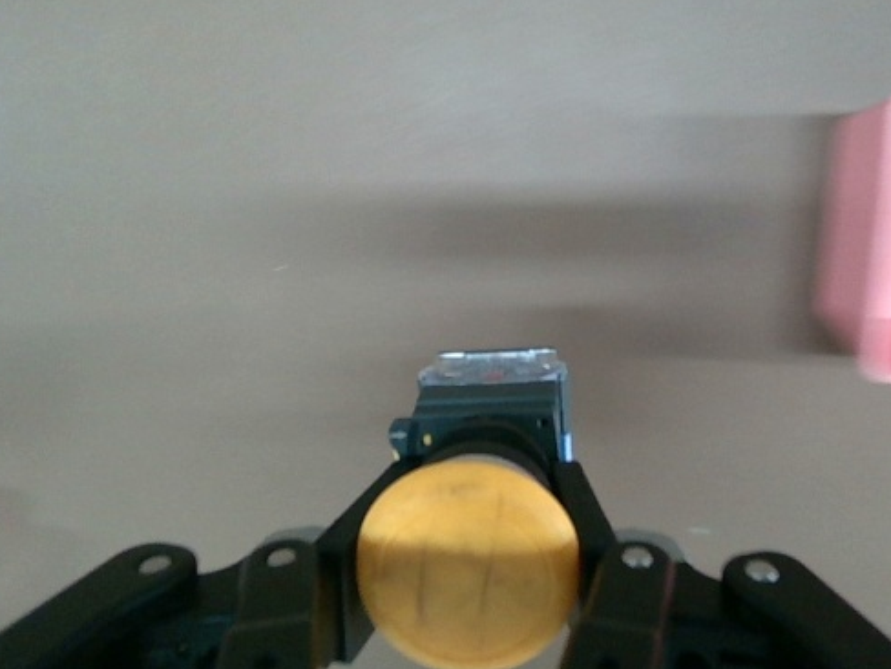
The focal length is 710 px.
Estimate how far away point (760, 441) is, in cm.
33.7
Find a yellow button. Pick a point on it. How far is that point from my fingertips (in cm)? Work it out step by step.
Where the fingertips would meet: pixel (489, 501), depth: about 16.4 cm
Yellow button: pixel (468, 547), depth: about 11.5 cm
Forward = object depth - fingertip depth = 11.5 - 16.4 = -4.9 cm
Right of the fingertips: about 0.0 cm
Down from the fingertips: about -1.0 cm
Straight-line distance = sqrt(forward^2 + right^2 + down^2) = sqrt((-4.9)^2 + 0.0^2 + (-1.0)^2) = 5.0 cm
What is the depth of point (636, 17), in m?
0.310
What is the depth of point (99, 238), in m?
0.327
